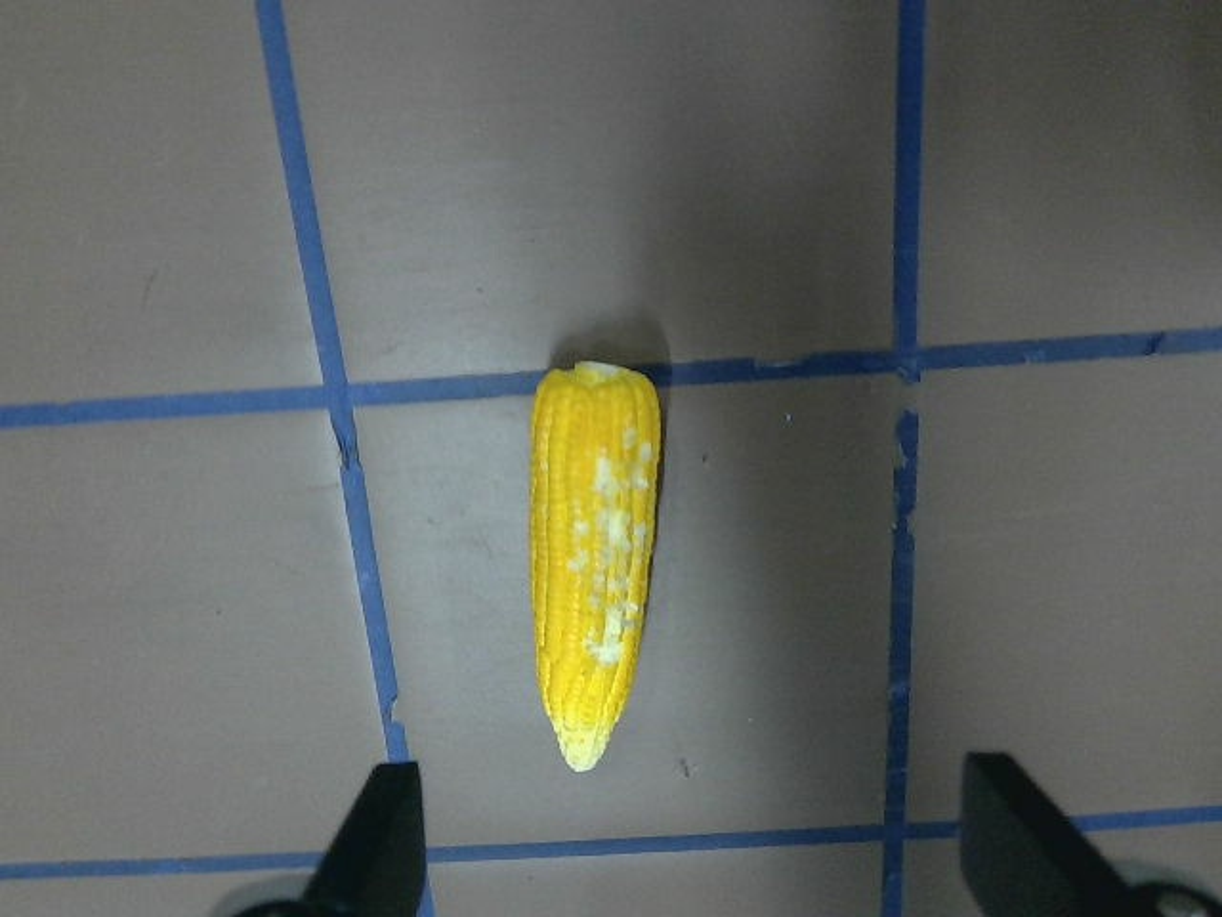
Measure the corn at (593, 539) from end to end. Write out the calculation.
Actual size ~ 17.7 cm
Endpoints: (587, 769), (598, 364)
Size in pixels = sqrt((598 - 587)**2 + (769 - 364)**2) = 405 px
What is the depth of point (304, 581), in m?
0.406
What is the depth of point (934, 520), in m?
0.395
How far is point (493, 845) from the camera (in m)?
0.452
